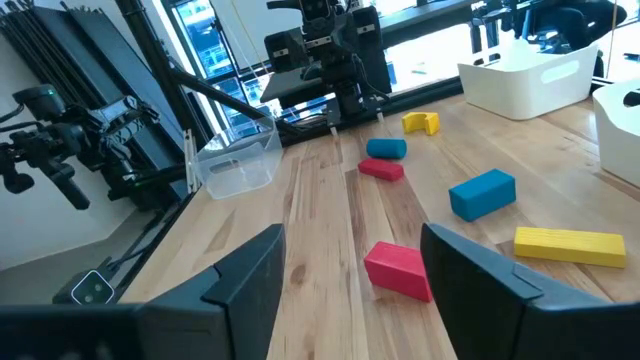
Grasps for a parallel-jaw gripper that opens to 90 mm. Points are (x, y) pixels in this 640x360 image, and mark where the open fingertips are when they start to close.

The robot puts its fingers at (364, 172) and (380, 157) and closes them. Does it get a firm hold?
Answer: No

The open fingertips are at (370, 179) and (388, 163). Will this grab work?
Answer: Yes

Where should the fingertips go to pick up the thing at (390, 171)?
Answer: [[372, 183], [403, 163]]

